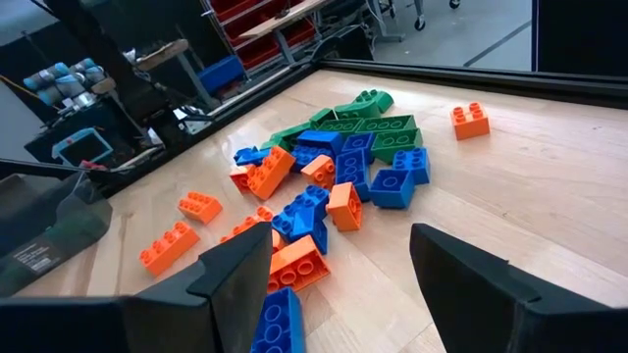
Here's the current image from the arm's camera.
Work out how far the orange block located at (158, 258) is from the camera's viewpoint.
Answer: 36.2 cm
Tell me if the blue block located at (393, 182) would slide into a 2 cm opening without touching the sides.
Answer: No
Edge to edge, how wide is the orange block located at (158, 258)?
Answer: 3.1 cm
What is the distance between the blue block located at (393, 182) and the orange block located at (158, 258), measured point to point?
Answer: 27.5 cm
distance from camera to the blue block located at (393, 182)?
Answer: 29.4 cm
